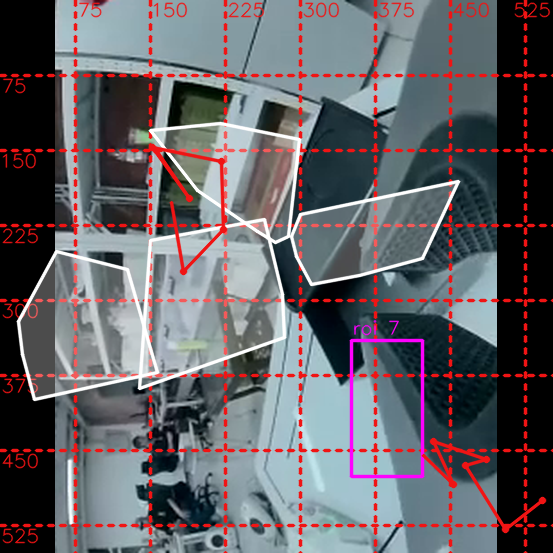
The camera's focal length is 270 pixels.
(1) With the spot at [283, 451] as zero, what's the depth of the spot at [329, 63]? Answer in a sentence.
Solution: From the camera, the spot at [329, 63] is more distant than the spot at [283, 451] by 0.69 m.
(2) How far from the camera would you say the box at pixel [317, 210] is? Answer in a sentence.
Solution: The range from the camera to the box at pixel [317, 210] is 0.34 m.
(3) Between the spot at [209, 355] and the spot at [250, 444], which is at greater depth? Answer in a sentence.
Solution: In this photo, of the spot at [209, 355] and the spot at [250, 444], the more distant one is the spot at [250, 444].
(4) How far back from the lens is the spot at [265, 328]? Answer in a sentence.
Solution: The camera is separated from the spot at [265, 328] by 1.66 m.
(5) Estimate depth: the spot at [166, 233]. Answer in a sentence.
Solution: In this image, the depth of the spot at [166, 233] is roughly 1.84 m.
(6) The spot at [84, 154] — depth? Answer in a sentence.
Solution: The range from the camera to the spot at [84, 154] is 1.23 m.
